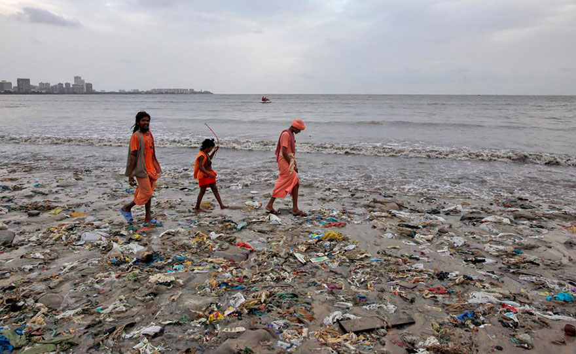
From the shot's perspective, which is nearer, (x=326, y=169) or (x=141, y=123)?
(x=141, y=123)

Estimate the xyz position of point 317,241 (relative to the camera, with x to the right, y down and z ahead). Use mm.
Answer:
(439, 945, 5027)

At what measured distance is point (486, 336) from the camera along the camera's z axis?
9.66 feet

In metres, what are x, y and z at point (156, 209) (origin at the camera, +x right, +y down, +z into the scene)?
(-2.52, 0.63, 6.52)

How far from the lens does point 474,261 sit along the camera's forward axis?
14.6 feet

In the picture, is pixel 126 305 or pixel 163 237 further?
pixel 163 237

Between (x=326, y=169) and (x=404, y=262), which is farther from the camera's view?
(x=326, y=169)

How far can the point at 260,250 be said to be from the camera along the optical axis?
185 inches

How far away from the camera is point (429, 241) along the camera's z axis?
5137 millimetres

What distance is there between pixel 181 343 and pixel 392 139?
16000mm

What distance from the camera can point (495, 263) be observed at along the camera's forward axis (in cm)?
443

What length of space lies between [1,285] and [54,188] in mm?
5030

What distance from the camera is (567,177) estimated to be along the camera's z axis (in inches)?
385

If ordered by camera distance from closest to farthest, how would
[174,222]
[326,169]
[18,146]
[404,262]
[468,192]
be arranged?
[404,262] → [174,222] → [468,192] → [326,169] → [18,146]

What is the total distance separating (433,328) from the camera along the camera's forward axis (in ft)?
9.99

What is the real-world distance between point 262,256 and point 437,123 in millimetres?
22640

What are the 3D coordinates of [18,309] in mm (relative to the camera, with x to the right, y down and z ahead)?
(-2516, 1241, 3188)

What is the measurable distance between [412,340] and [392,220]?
3332mm

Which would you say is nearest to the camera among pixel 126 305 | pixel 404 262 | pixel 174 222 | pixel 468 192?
pixel 126 305

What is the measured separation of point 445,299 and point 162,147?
14.2 m

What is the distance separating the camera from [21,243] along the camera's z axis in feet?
15.5

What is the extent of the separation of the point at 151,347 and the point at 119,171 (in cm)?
859

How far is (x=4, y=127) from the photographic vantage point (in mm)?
20922
